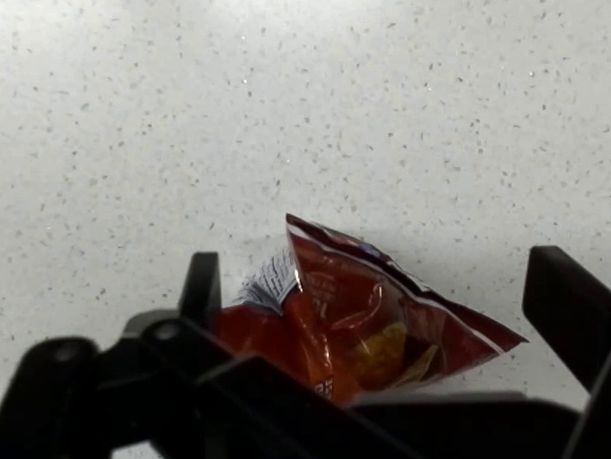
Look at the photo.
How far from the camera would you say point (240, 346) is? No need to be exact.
0.24 m

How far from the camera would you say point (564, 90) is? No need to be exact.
0.30 m

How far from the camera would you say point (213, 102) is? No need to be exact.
0.28 m

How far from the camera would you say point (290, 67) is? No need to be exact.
0.28 m

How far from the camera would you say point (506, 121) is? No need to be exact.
0.30 m

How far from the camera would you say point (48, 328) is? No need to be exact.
0.28 m

